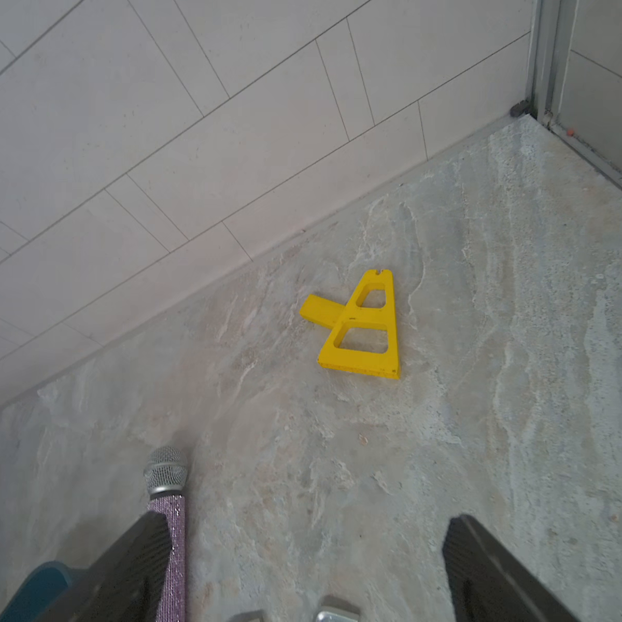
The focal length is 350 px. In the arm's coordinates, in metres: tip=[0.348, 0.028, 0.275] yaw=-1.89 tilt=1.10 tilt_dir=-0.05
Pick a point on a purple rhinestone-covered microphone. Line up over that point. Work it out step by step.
Purple rhinestone-covered microphone: pixel (167, 471)
Spot straight below the gripper: (448, 554)
Error right in the picture ≈ -0.297 m
Error up in the picture ≈ 0.077 m
Picture right, in the arm's axes = (cos(yaw), sin(yaw)) = (cos(-1.89), sin(-1.89)) = (-0.314, -0.949)
Picture up, in the arm's axes = (-sin(yaw), cos(yaw)) = (0.949, -0.314)
Move = error right * picture right + error up * picture up = -0.297 * (-0.314, -0.949) + 0.077 * (0.949, -0.314) = (0.166, 0.258) m
Goal = tip + move = (0.348, 0.028) + (0.166, 0.258) = (0.514, 0.286) m
Distance to move = sqrt(0.166^2 + 0.258^2) = 0.307 m
Lined up before the move (within 0.02 m)? 0.307 >= 0.02, so no
